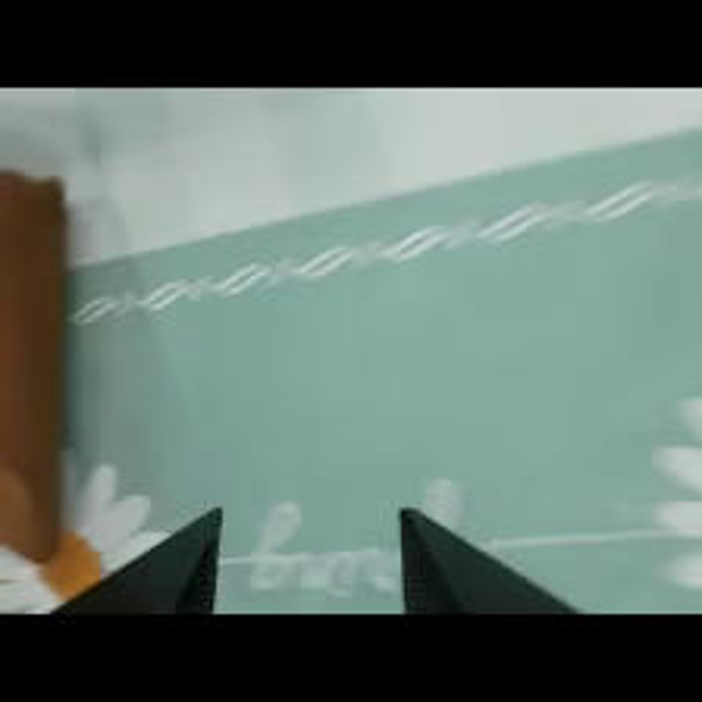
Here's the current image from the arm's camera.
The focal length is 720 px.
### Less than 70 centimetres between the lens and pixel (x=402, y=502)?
Yes

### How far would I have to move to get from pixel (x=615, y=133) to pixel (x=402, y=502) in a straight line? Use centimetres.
It's about 16.0 centimetres.

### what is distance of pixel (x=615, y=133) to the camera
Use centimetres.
About 25.7 centimetres from the camera.

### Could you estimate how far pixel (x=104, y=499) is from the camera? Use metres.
0.338 metres.

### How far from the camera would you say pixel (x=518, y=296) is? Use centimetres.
Estimated at 27.1 centimetres.

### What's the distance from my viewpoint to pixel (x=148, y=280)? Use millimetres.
About 311 millimetres from the camera.

